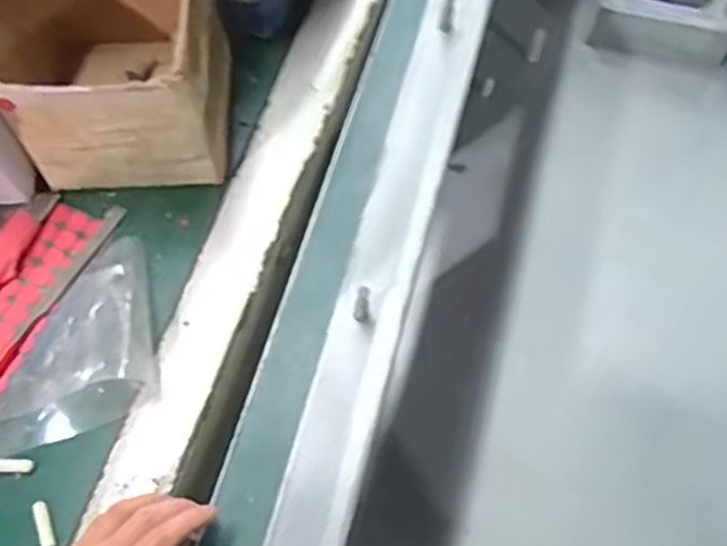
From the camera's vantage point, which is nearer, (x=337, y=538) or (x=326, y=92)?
(x=337, y=538)

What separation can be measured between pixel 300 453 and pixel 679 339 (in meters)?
0.292

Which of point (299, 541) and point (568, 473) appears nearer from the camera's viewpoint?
point (299, 541)

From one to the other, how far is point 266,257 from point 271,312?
0.039 m

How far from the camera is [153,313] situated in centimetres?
52.7

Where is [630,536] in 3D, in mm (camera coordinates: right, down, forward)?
(159, 158, 475)

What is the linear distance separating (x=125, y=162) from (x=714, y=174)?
408 millimetres

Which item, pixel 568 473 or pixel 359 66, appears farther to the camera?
pixel 359 66

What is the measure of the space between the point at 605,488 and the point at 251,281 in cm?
26.5

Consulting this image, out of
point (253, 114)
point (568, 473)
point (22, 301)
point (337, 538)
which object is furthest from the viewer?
point (253, 114)

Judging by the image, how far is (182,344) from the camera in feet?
1.724

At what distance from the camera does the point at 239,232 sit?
561 mm

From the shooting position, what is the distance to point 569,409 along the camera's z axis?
0.507 meters

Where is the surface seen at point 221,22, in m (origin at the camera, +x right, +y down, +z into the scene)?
(-0.108, -0.186, 0.609)

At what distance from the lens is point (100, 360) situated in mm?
502

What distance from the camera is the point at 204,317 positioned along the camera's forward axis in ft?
1.755

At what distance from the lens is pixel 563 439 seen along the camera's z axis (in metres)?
0.499

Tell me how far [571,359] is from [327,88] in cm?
27.3

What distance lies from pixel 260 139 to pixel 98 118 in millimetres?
128

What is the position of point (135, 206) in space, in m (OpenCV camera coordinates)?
(-0.167, -0.048, 0.577)

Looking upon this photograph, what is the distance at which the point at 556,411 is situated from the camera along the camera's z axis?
1.657ft

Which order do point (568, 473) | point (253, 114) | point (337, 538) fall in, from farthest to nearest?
point (253, 114)
point (568, 473)
point (337, 538)

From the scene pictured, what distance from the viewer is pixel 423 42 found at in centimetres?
46.3
